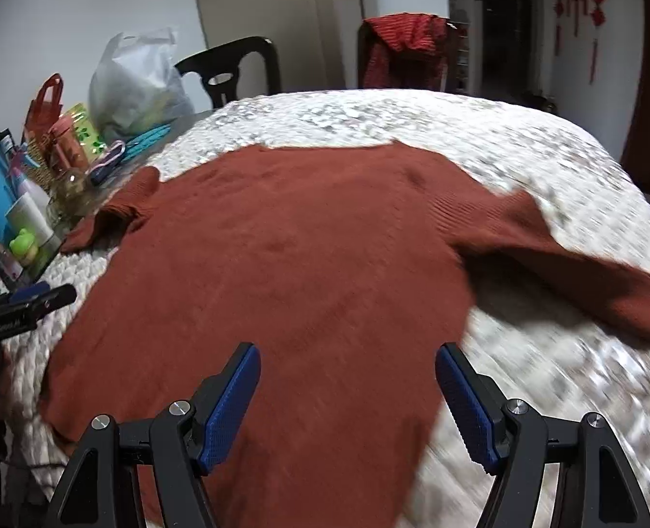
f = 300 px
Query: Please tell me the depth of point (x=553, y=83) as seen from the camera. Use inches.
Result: I'd say 77.8 inches.
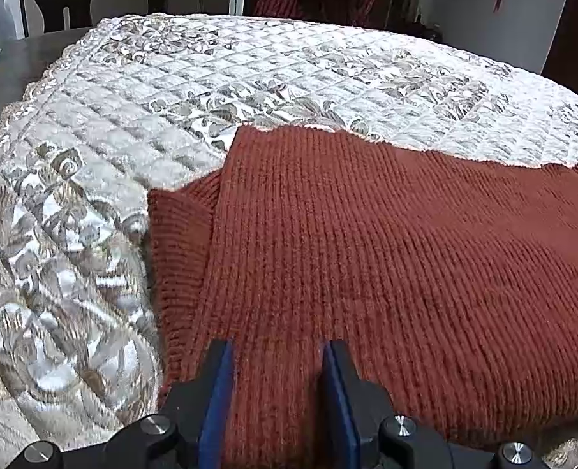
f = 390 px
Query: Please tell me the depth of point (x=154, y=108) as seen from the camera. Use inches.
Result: I'd say 11.3 inches.
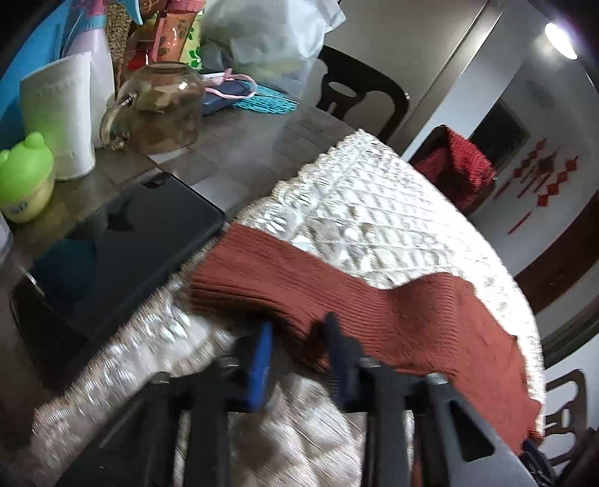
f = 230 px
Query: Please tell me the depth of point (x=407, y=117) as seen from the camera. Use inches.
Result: I'd say 30.4 inches.
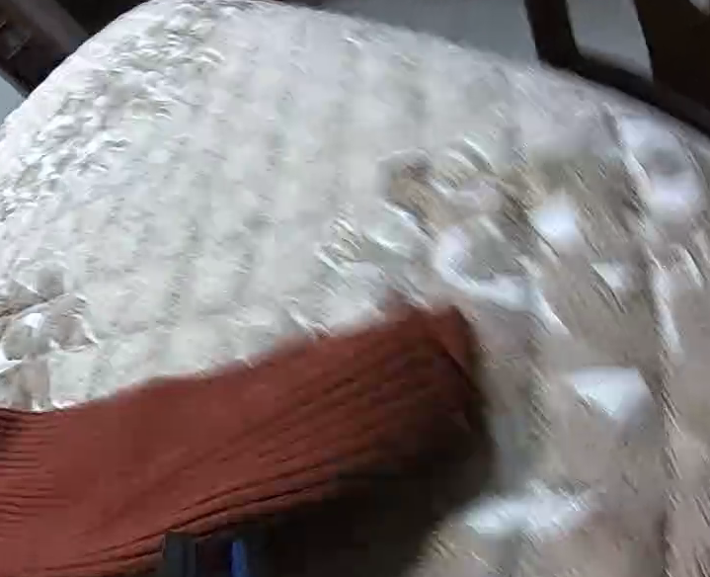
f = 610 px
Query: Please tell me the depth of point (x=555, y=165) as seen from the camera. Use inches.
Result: I'd say 6.8 inches.
